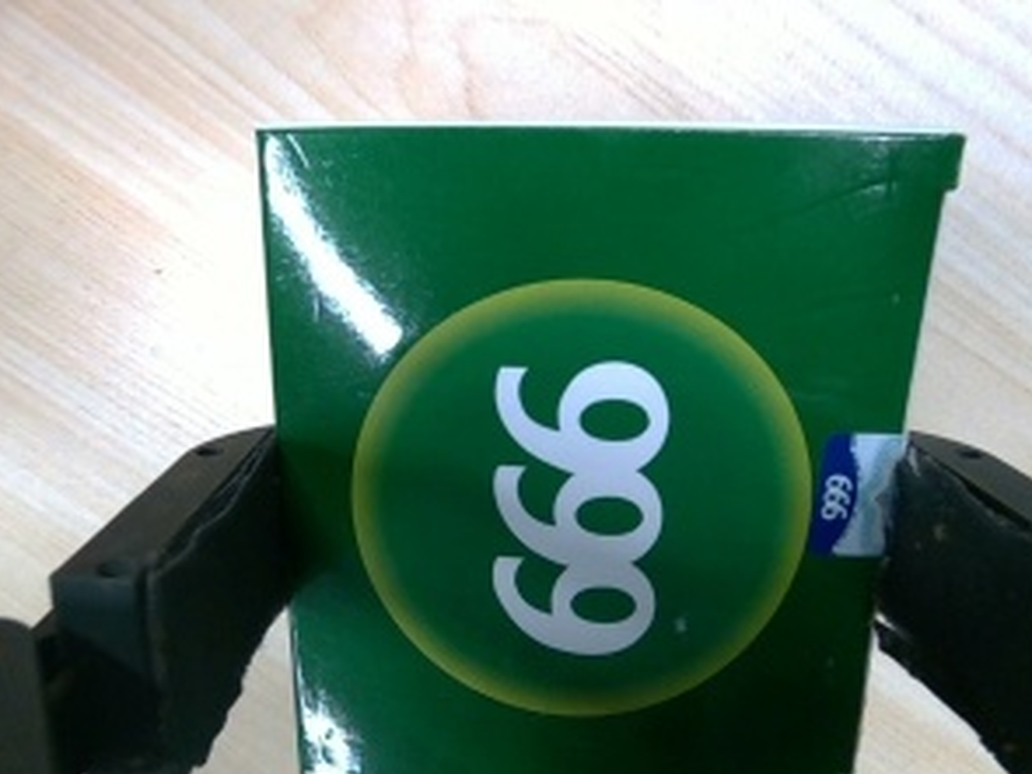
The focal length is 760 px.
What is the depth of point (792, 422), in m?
0.08
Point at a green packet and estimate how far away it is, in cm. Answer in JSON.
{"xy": [596, 313], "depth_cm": 8.0}
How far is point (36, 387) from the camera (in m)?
0.18
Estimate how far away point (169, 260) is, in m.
0.17
